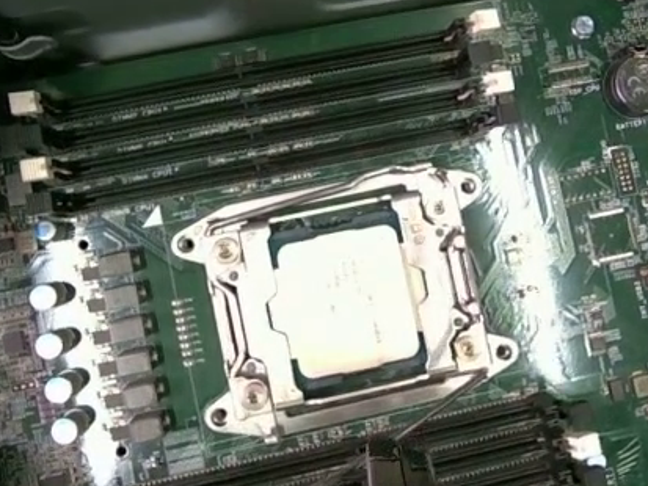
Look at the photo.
Tell me if the cpu cover near x=435, y=215 is beyond 0.43 m from the camera. (Y/N)
N
Depth of pixel x=455, y=268 from the viewer?
about 0.200 m
Depth estimate for pixel x=131, y=328, please.
about 0.195 m
From the camera's point of view, is the thin lever near x=429, y=416 more than 0.09 m away? (Y/N)
Y
Please compute the straight-line distance between the thin lever near x=429, y=416 and the cpu cover near x=435, y=215.
about 0.065 m
